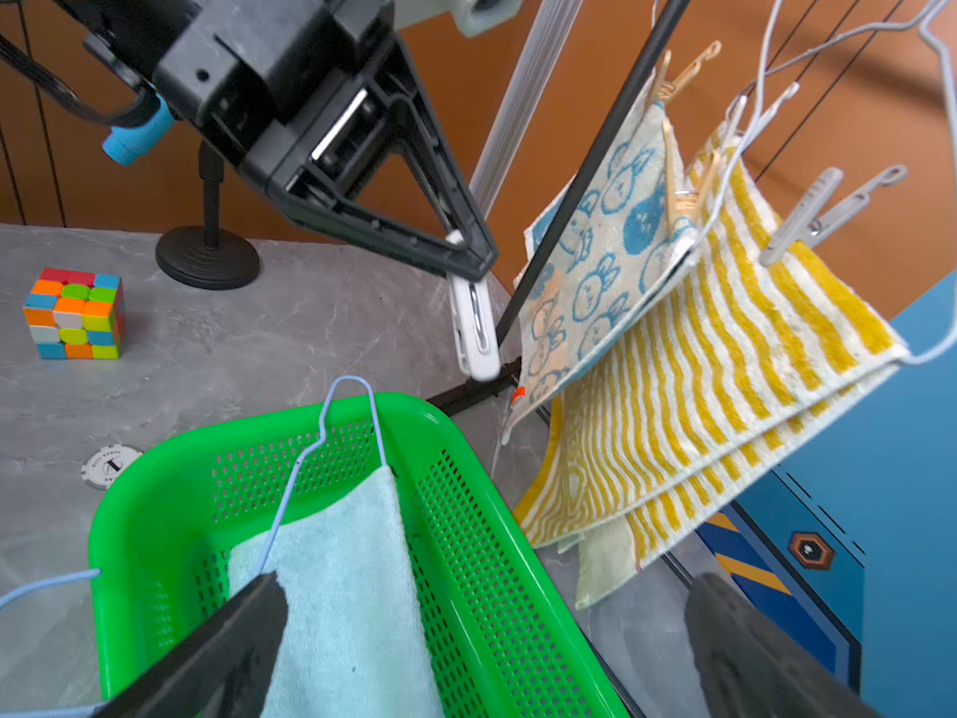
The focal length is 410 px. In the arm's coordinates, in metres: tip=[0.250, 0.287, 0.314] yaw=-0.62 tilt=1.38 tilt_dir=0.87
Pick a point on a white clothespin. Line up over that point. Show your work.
White clothespin: pixel (476, 339)
Going straight down, the gripper lands: below the image
Error right in the image ≈ -0.005 m
Error up in the image ≈ 0.092 m
Image right, in the arm's axes = (cos(yaw), sin(yaw)) = (cos(-0.62), sin(-0.62)) = (0.814, -0.581)
Image up, in the arm's axes = (-sin(yaw), cos(yaw)) = (0.581, 0.814)
Move = error right × image right + error up × image up = -0.005 × (0.814, -0.581) + 0.092 × (0.581, 0.814) = (0.049, 0.078) m
Goal = tip + move = (0.250, 0.287) + (0.049, 0.078) = (0.299, 0.365) m
Distance to move = √(0.049² + 0.078²) = 0.092 m
Lined up to begin with (within 0.02 m)? 0.092 ≥ 0.02, so no
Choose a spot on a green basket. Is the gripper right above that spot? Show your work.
Green basket: pixel (197, 496)
Going straight down, the gripper lands: below the image
Error right in the image ≈ -0.132 m
Error up in the image ≈ 0.139 m
Image right, in the arm's axes = (cos(yaw), sin(yaw)) = (cos(-0.62), sin(-0.62)) = (0.814, -0.581)
Image up, in the arm's axes = (-sin(yaw), cos(yaw)) = (0.581, 0.814)
Move = error right × image right + error up × image up = -0.132 × (0.814, -0.581) + 0.139 × (0.581, 0.814) = (-0.027, 0.190) m
Goal = tip + move = (0.250, 0.287) + (-0.027, 0.190) = (0.223, 0.477) m
Distance to move = √((-0.027)² + 0.190²) = 0.192 m
Lined up (within 0.02 m)? 0.192 ≥ 0.02, so no
